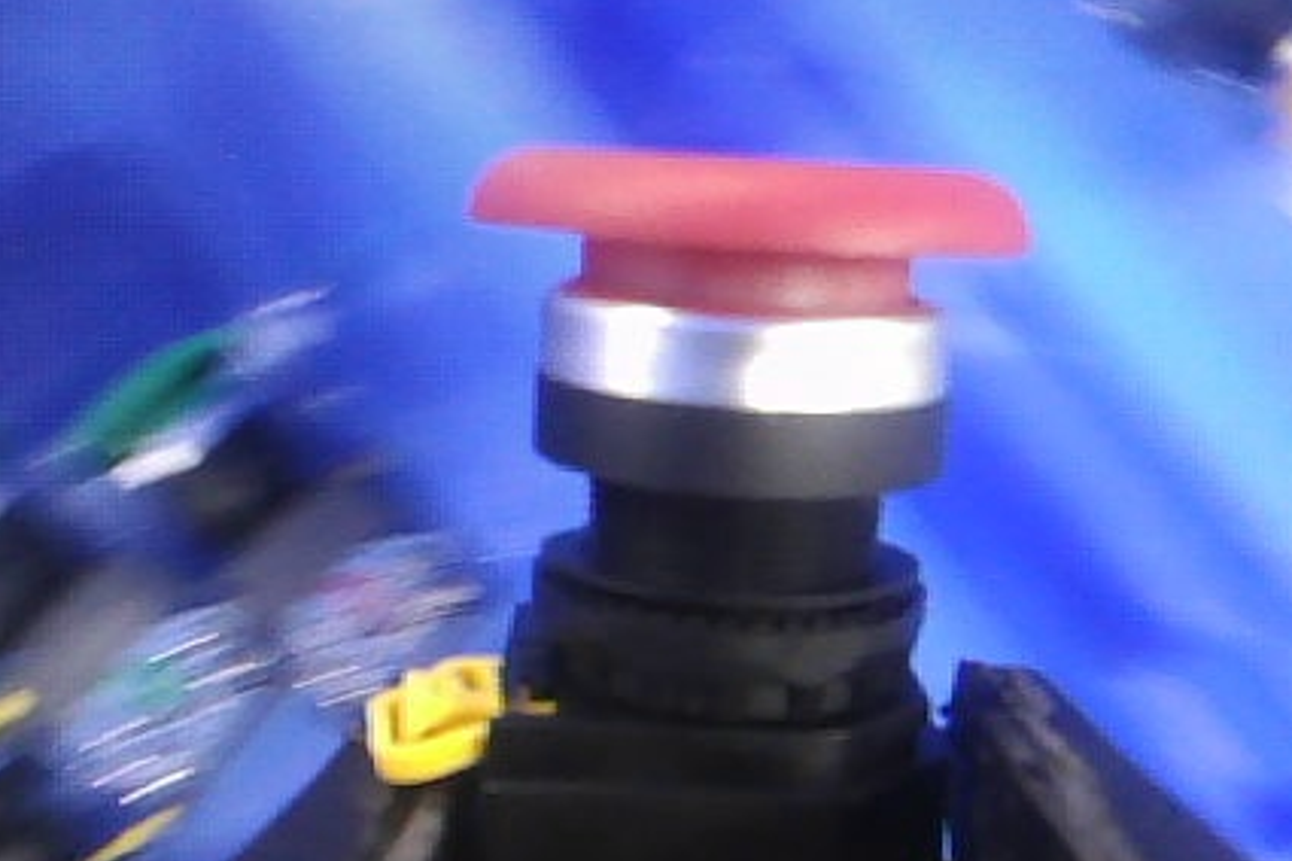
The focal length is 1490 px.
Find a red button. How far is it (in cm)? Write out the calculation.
Location: (688, 229)
Endpoints: (483, 221), (1024, 251)
Span in the image = √((1024 - 483)² + (251 - 221)²) = 542 px
Actual span ≈ 3.8 cm
Distance = focal length · actual span / span in the image = 1490 · 3.8 / 542 = 10.4 cm
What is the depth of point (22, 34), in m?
0.25
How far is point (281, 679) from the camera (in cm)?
26.5
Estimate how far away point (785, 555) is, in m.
0.10
